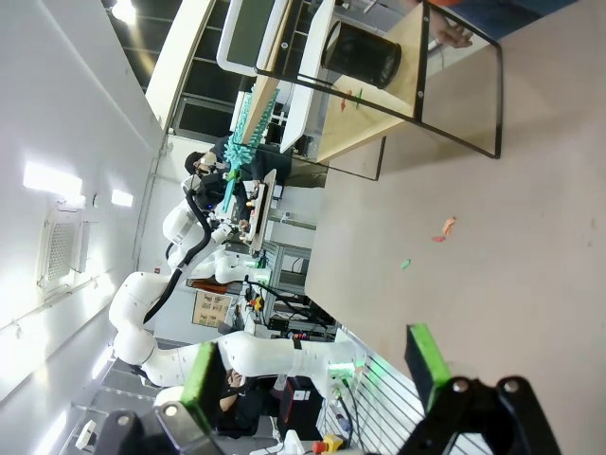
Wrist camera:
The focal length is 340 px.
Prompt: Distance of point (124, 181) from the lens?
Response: 3.97 m

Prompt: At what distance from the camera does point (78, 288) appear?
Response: 2.99 m

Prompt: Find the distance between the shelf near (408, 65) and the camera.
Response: 0.42 m

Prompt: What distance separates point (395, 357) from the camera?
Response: 0.59 m

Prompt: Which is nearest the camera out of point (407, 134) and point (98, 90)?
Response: point (407, 134)

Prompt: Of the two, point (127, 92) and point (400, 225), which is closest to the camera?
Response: point (400, 225)

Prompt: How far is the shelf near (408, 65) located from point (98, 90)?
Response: 3.12 m

